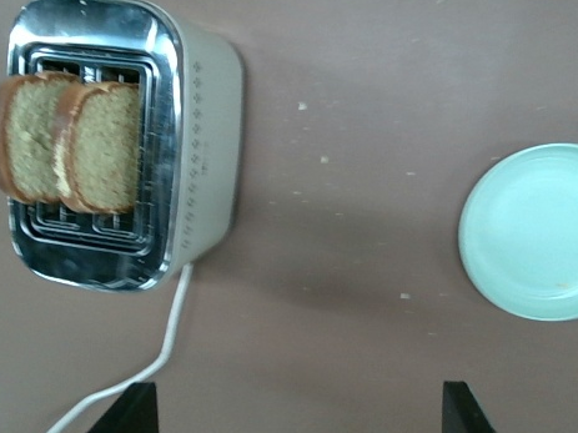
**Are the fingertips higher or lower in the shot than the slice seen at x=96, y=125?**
lower

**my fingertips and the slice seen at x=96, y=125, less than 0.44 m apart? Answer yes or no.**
yes

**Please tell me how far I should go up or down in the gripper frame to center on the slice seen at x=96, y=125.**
up: 0.108 m

